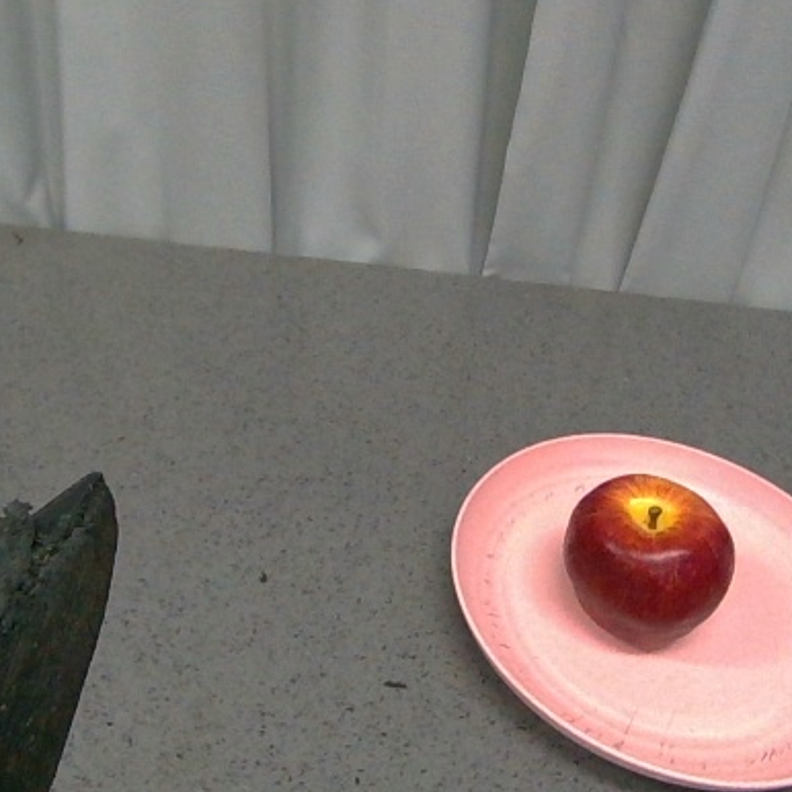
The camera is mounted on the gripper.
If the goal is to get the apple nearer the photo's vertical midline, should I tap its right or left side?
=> right
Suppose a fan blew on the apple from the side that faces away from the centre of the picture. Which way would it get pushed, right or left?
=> left
